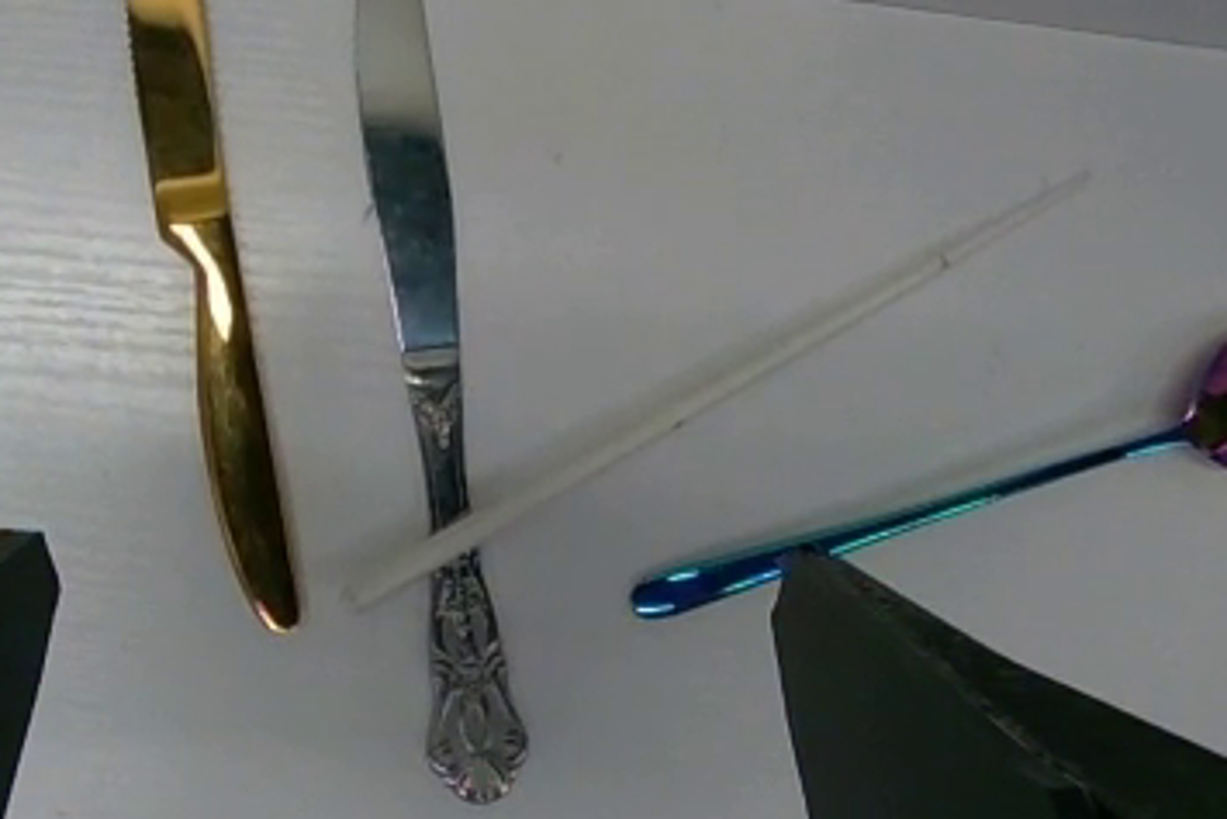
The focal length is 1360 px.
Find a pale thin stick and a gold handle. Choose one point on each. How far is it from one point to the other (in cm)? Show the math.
Pale thin stick: pixel (661, 416), depth ≈ 35.7 cm
Gold handle: pixel (233, 416), depth ≈ 34.1 cm
Difference across the image ≈ 11.0 cm
Depth difference = 35.7 - 34.1 = 1.6 cm
Straight-line distance = sqrt(difference across the image^2 + depth difference^2) = sqrt(11.0^2 + 1.6^2) = 11.1 cm
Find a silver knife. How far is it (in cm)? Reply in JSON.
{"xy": [478, 737], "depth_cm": 35.5}
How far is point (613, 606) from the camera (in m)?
0.361
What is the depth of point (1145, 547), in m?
0.379
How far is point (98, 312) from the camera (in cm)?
34.0
